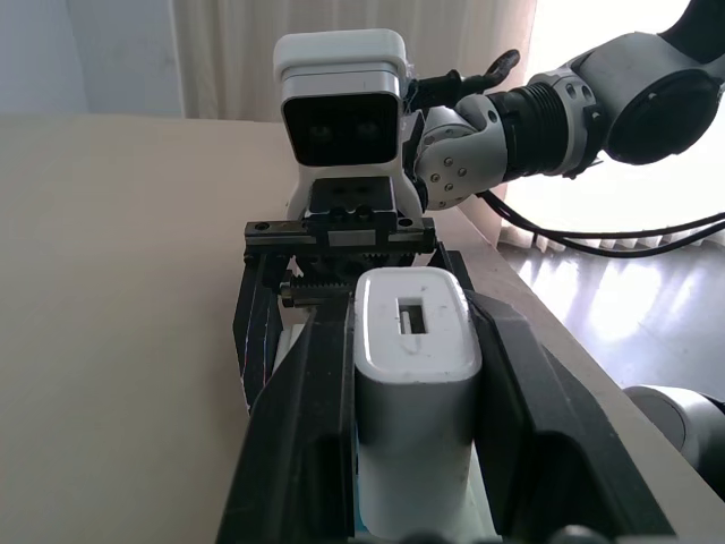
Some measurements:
Estimate how far from the lens the point at column 404, row 87 is.
a: 31 centimetres
b: 16 centimetres
c: 59 centimetres
Answer: b: 16 centimetres
Hey, which is nearer the camera, the point at column 707, row 61 or the point at column 603, row 373?
a: the point at column 707, row 61
b: the point at column 603, row 373
Answer: b: the point at column 603, row 373
Say the depth of the point at column 526, row 173.
a: 44 centimetres
b: 29 centimetres
Answer: b: 29 centimetres
